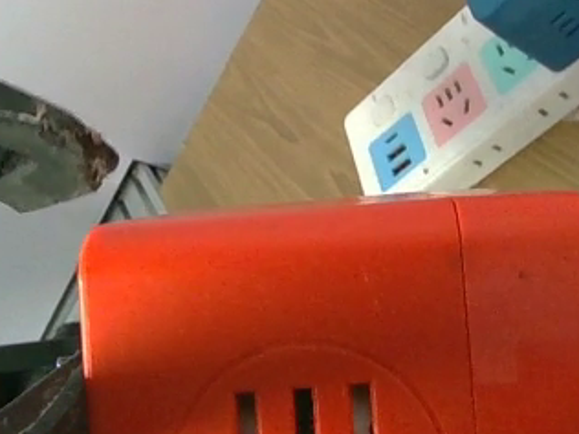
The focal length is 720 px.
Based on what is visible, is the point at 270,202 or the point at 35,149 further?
the point at 270,202

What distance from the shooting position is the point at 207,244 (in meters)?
0.083

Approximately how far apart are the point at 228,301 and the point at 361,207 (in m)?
0.018

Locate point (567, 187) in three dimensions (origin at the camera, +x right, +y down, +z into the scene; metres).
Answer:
(0.130, -0.013, 0.326)

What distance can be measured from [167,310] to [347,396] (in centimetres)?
2.2

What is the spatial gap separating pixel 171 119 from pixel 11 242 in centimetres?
18.8

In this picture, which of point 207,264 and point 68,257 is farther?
point 68,257

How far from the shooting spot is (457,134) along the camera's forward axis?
35.0 cm

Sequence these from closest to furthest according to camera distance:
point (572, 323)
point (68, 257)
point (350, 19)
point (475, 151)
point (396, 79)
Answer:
point (572, 323), point (475, 151), point (396, 79), point (350, 19), point (68, 257)

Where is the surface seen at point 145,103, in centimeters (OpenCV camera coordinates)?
(-13.3, -10.7, 67.5)

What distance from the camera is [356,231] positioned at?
8.1 centimetres

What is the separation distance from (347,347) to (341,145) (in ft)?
1.297

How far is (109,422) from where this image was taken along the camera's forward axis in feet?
0.272

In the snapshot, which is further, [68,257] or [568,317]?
[68,257]

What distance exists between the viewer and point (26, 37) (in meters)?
0.601

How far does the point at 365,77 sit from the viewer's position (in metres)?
0.468

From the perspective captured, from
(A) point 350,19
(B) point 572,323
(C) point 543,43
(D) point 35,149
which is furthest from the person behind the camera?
(A) point 350,19

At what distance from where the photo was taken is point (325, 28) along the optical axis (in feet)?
1.707

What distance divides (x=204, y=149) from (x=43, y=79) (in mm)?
151

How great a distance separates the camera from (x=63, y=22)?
0.605 meters

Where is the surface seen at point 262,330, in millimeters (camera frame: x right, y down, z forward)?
(-3, 12, 81)

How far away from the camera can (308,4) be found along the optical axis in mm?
547
